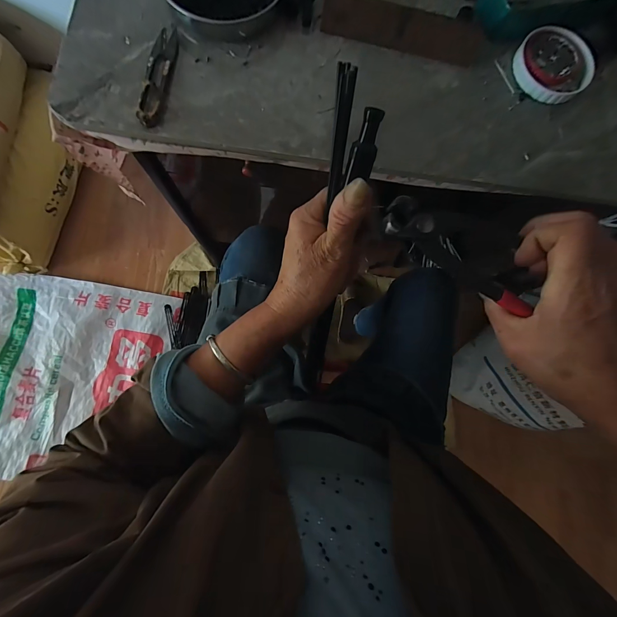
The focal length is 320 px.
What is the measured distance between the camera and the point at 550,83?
1.244ft

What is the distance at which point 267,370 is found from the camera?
1.521ft

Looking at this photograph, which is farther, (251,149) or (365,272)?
(365,272)

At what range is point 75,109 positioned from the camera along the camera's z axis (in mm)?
333

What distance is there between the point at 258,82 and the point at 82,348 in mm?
1034

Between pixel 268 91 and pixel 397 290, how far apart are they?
408 mm

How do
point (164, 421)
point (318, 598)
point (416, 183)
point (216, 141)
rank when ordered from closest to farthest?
1. point (318, 598)
2. point (164, 421)
3. point (216, 141)
4. point (416, 183)

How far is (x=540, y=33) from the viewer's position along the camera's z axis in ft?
1.277

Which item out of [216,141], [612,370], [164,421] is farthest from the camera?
[216,141]

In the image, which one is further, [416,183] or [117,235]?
[117,235]

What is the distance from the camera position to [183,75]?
348 mm

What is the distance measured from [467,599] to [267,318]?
198mm

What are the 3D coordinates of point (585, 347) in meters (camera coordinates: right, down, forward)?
(0.166, 0.024, 0.191)

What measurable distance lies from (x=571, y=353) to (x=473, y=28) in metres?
0.416

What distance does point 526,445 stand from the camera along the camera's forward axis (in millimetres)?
1225

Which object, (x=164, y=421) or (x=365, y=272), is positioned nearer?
(x=164, y=421)

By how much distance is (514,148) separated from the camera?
36.9cm

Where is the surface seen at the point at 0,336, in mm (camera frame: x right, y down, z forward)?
(-987, 89, 1023)

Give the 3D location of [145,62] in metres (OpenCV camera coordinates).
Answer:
(-0.177, -0.268, 0.347)

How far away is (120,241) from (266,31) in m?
0.963

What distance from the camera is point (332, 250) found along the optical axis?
23.5 centimetres

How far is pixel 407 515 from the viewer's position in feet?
0.660

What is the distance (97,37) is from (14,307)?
1056mm
